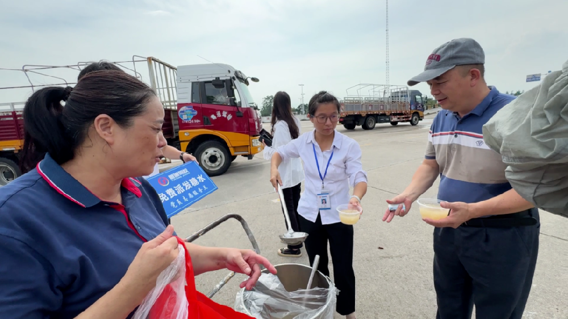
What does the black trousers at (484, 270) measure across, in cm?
approximately 42 centimetres
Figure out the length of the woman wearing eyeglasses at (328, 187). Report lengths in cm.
approximately 125 centimetres
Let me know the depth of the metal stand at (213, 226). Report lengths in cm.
approximately 146 centimetres
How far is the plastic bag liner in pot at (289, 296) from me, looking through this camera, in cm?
approximately 137 centimetres
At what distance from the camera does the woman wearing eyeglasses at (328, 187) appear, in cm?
approximately 181 centimetres
